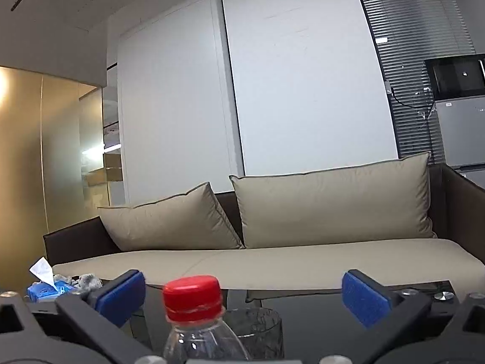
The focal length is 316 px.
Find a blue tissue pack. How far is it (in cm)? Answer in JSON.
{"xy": [45, 287], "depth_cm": 57.9}
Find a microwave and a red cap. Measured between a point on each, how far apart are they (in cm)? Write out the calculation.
Microwave: at (461, 76), depth ≈ 135.8 cm
Red cap: at (194, 298), depth ≈ 12.7 cm
Difference across the image ≈ 143.8 cm
Depth difference = 135.8 − 12.7 = 123.1 cm
Straight-line distance = √(difference across the image² + depth difference²) = √(143.8² + 123.1²) = 189.3 cm
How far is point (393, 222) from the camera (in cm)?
127.7
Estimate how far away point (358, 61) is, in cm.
162.8
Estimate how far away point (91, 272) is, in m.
1.378
